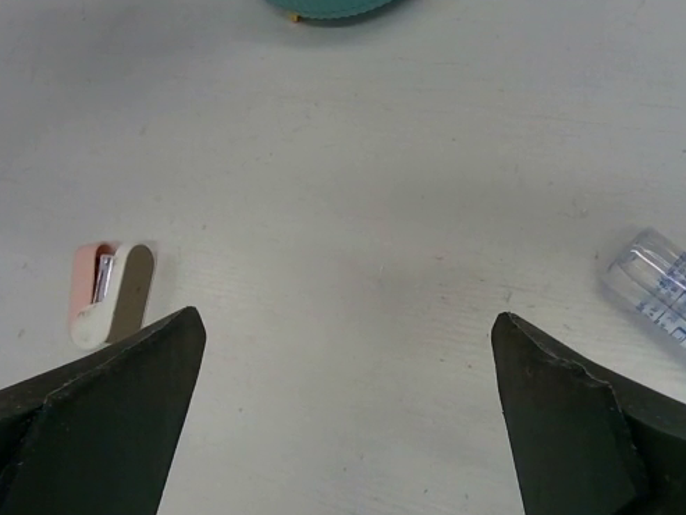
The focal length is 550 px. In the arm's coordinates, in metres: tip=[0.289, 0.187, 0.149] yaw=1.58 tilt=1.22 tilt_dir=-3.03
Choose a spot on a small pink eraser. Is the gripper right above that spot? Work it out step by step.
Small pink eraser: at (106, 291)
Spot straight below the gripper: (429, 379)
Gap right in the picture ≈ -0.176 m
Gap up in the picture ≈ 0.049 m
Picture right, in the arm's axes = (cos(yaw), sin(yaw)) = (cos(1.58), sin(1.58)) = (-0.009, 1.000)
Picture up, in the arm's axes = (-sin(yaw), cos(yaw)) = (-1.000, -0.009)
Move = gap right × picture right + gap up × picture up = -0.176 × (-0.009, 1.000) + 0.049 × (-1.000, -0.009) = (-0.047, -0.176) m
Target = tip + move = (0.289, 0.187) + (-0.047, -0.176) = (0.242, 0.011) m
Distance to move = √((-0.047)² + (-0.176)²) = 0.182 m
Lined up (within 0.02 m)? 0.182 ≥ 0.02, so no
